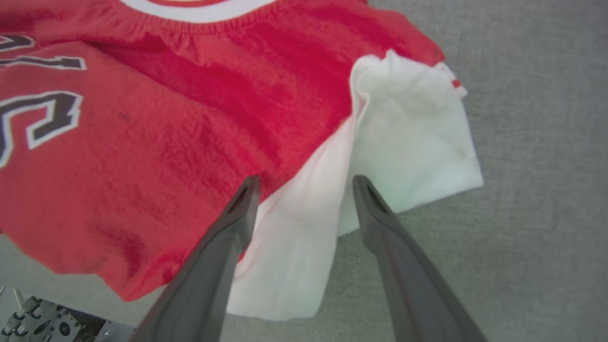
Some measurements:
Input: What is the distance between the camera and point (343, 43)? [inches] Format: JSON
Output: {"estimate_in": 4.3}
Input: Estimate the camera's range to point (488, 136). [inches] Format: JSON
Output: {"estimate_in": 4.4}
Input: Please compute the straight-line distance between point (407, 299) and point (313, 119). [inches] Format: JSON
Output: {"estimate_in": 3.2}
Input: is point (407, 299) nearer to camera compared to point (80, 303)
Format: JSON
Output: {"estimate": true}
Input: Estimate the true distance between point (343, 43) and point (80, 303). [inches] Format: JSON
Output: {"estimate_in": 9.8}
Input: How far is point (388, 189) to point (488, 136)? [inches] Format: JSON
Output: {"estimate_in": 2.2}
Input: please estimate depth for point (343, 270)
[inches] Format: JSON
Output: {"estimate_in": 4.9}
